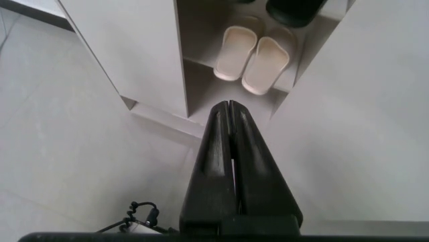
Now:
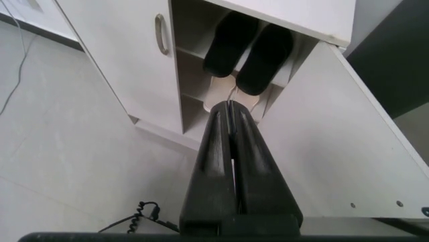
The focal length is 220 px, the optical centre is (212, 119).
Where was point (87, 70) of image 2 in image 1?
[76, 52]
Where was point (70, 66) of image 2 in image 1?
[57, 48]
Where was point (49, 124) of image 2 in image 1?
[31, 113]
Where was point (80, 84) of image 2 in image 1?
[68, 68]
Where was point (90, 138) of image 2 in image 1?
[77, 128]
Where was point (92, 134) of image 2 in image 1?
[80, 123]
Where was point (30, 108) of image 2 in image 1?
[10, 95]
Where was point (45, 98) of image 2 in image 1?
[28, 84]
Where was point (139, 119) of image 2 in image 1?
[135, 104]
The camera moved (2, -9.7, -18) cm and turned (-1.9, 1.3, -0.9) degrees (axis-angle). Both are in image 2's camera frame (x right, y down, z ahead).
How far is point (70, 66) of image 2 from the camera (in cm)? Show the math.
In image 1: (57, 48)
Lens distortion: small
Without the rotation = (57, 48) rotated by (1.9, -1.3, 0.9) degrees = (49, 36)
Disparity in y = 36 − 66 = -30 px
Pixels from centre = 36 − 119 = -83 px
Depth = (focal length × move down − pixels from centre × move ahead) ÷ disparity = (220 × (-9.7) − (-83) × (-18)) ÷ (-30) = (-2134 − 1494) ÷ (-30) = -3628 ÷ (-30) = 120.9 cm
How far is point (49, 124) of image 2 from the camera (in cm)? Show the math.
In image 1: (31, 113)
Lens distortion: small
Without the rotation = (31, 113) rotated by (1.9, -1.3, 0.9) degrees = (22, 103)
Disparity in x = 22 − 49 = -27 px
Pixels from centre = 22 − 212 = -190 px
Depth = (focal length × move right − pixels from centre × move ahead) ÷ disparity = (220 × 2 − (-190) × (-18)) ÷ (-27) = (440 − 3420) ÷ (-27) = -2980 ÷ (-27) = 110.4 cm
